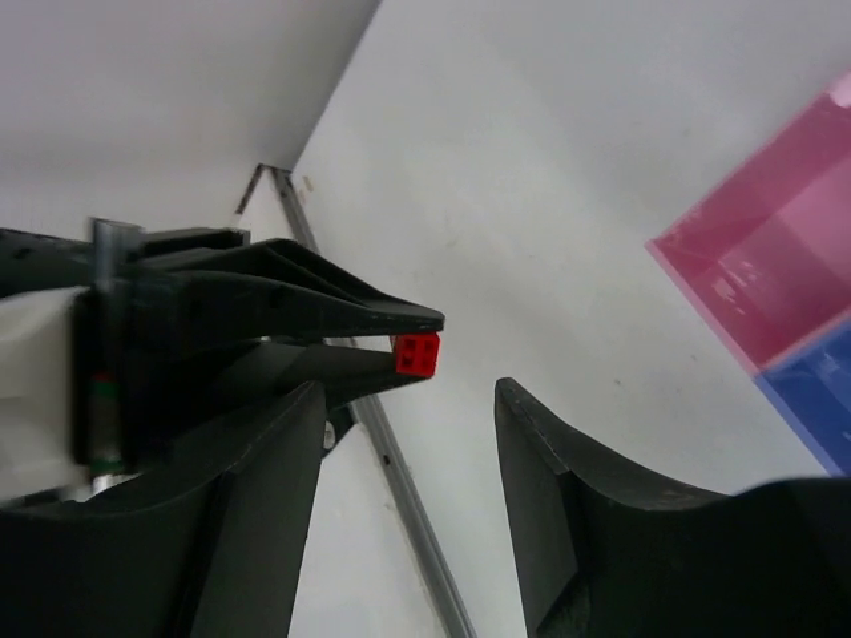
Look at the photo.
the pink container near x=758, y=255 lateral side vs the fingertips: Right.
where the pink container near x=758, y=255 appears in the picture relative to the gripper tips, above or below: Above.
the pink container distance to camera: 270 millimeters.
